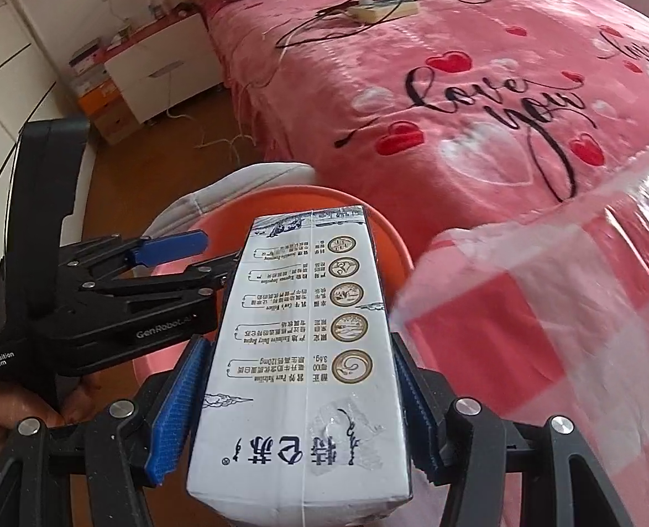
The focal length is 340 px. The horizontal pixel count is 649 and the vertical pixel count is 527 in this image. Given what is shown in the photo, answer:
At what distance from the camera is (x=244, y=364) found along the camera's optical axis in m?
0.093

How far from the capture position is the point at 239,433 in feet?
0.251

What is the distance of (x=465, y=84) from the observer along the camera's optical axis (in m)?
0.395

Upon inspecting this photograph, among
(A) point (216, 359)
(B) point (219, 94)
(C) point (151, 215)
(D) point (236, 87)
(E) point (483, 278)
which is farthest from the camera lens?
(B) point (219, 94)

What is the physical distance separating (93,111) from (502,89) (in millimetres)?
1746

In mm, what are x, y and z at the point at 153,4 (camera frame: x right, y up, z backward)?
(-887, 1389, -1252)

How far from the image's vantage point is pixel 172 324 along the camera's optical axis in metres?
0.133

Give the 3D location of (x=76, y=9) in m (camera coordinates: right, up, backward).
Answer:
(-1.289, 1.354, -1.045)

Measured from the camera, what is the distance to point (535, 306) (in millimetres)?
130

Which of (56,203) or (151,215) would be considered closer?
(56,203)

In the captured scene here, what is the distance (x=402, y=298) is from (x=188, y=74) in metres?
1.639

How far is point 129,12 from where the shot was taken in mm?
1223

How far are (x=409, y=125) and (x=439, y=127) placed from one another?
34 mm

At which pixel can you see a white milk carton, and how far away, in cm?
(313,348), 9.5 cm

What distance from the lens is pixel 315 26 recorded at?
0.623 meters

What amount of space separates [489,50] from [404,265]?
0.495 metres

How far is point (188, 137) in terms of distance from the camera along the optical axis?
4.283 ft

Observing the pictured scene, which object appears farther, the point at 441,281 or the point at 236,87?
the point at 236,87

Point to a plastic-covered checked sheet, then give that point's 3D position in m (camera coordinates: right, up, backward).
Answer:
(573, 304), at (0.114, -0.019, -0.124)
